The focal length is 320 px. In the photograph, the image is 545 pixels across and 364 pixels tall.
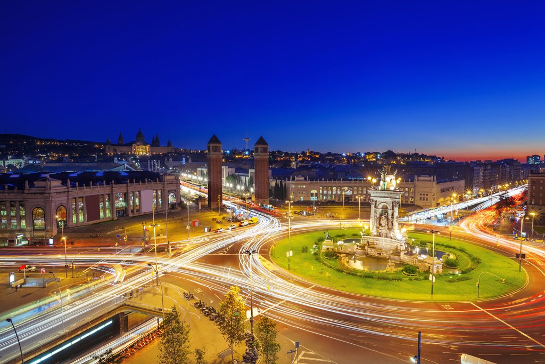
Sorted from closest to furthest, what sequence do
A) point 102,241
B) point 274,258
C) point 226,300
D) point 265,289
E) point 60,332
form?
1. point 226,300
2. point 60,332
3. point 265,289
4. point 274,258
5. point 102,241

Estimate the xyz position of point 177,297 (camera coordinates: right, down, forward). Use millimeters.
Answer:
(-11384, 13840, 38344)

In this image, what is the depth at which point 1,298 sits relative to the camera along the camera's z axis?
1527 inches

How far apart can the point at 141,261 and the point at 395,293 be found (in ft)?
130

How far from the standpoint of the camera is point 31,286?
4238cm

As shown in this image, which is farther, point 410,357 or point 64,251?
point 64,251

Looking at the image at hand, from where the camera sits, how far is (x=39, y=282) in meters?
43.2

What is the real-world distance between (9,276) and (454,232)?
84202 mm

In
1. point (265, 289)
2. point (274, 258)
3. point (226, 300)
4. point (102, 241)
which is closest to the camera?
point (226, 300)

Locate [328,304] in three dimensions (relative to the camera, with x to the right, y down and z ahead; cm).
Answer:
(638, 1397, 3669)

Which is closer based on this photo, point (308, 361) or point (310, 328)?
point (308, 361)

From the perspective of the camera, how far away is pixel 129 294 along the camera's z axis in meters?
38.1

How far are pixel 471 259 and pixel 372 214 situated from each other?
675 inches

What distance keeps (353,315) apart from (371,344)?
5.48 metres

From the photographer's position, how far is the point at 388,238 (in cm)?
5766

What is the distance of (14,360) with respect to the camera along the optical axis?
26641 millimetres

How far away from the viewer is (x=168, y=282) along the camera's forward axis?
1720 inches

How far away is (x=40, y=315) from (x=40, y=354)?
7.23 m

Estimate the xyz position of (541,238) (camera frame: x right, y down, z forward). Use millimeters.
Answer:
(57647, 12088, 68562)

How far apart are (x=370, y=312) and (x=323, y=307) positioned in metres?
5.00

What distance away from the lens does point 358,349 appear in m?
27.4

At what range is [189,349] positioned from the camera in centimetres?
2738

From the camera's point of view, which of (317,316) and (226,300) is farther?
(317,316)
